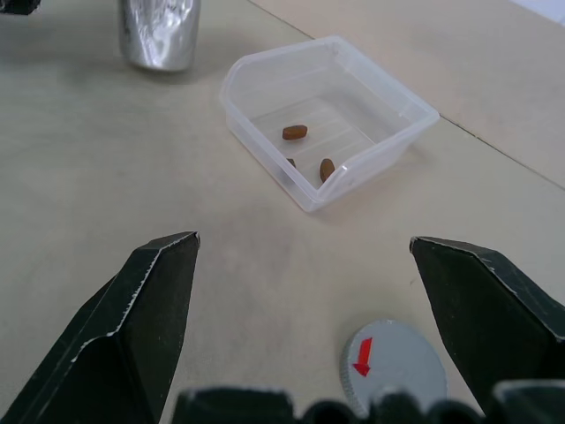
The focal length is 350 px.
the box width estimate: 11.0 cm.
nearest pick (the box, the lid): The lid.
